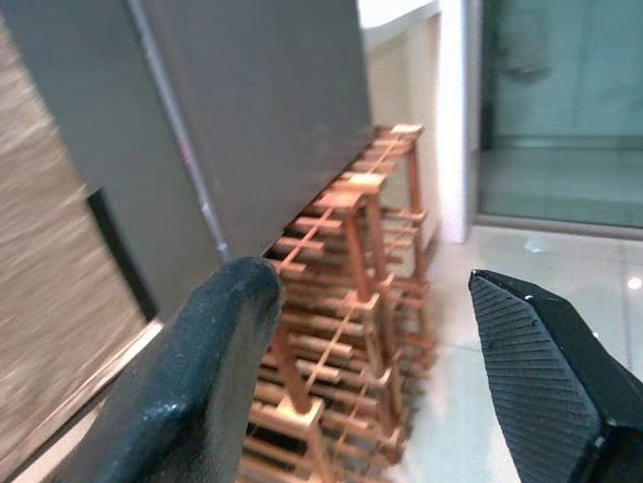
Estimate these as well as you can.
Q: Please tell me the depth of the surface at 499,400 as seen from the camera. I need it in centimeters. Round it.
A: 9 cm, roughly.
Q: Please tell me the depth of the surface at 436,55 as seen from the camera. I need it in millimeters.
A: Looks like 1103 mm.
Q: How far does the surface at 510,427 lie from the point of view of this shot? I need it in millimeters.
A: It's 84 mm away.
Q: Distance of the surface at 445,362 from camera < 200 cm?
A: yes
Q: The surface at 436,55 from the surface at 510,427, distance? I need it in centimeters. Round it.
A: It comes to 116 cm.
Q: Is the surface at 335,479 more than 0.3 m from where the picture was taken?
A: yes
